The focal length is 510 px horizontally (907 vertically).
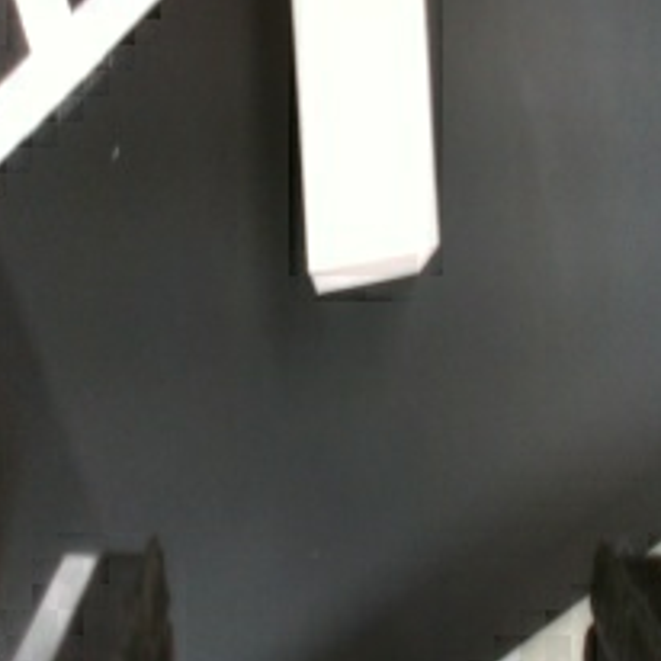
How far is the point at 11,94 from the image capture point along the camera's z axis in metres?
0.15

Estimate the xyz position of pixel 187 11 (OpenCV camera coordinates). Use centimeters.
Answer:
(-4.2, -5.4, 15.2)

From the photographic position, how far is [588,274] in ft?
0.48

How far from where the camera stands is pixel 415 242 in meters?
0.12

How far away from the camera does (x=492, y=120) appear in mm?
148

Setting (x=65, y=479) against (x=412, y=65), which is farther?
(x=65, y=479)

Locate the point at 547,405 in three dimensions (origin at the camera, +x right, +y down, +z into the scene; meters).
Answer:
(0.062, 0.012, 0.144)

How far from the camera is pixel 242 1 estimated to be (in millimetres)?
152

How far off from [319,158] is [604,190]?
8.6 cm

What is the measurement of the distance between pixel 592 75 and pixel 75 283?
15.5 centimetres

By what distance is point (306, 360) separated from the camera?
149 millimetres

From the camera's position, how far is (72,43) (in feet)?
0.50

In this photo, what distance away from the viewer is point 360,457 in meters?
0.15

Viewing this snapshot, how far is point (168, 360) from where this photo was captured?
0.15m

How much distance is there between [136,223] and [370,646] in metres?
0.10

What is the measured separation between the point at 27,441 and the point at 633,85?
18.7cm

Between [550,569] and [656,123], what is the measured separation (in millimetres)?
79

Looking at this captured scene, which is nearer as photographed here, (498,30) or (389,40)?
(389,40)

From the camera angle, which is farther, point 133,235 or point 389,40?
point 133,235

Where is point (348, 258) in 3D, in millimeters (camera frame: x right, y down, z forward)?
(4, -10, 119)
